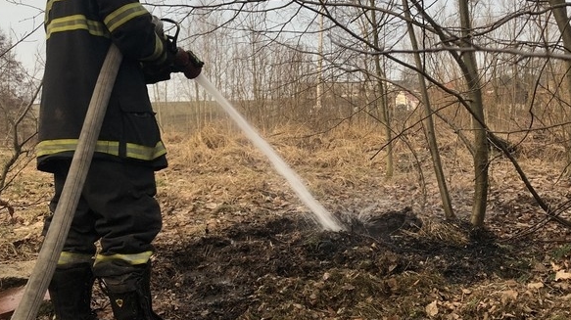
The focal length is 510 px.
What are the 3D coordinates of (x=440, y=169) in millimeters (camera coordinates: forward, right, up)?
(4825, 1494, -94)

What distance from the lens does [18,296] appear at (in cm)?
338

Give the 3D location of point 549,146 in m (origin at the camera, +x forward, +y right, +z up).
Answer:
(8.40, 4.50, 0.23)

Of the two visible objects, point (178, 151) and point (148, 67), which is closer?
point (148, 67)

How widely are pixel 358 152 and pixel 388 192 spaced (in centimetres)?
391

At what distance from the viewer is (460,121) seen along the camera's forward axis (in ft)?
23.3

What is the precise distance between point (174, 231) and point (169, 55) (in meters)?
2.70

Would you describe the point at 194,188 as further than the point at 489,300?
Yes

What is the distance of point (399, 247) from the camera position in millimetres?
4118

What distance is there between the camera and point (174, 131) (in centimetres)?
1647

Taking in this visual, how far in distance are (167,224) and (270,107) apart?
990 centimetres

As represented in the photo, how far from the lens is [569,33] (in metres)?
3.77

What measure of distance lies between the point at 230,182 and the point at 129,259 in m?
5.68

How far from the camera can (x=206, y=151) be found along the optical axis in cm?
1249

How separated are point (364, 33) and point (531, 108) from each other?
5.11 feet

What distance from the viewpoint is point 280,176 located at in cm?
913

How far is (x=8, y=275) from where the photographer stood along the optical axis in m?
3.53

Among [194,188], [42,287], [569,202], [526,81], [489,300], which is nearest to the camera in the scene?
[42,287]

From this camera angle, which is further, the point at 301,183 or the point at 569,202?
the point at 301,183

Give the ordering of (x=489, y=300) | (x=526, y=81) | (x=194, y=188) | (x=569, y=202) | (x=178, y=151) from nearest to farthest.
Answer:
(x=489, y=300) → (x=569, y=202) → (x=526, y=81) → (x=194, y=188) → (x=178, y=151)

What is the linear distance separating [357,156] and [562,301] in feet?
26.4

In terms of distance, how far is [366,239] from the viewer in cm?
429

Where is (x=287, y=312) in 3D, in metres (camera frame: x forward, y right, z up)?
(3.04, 0.01, -0.90)
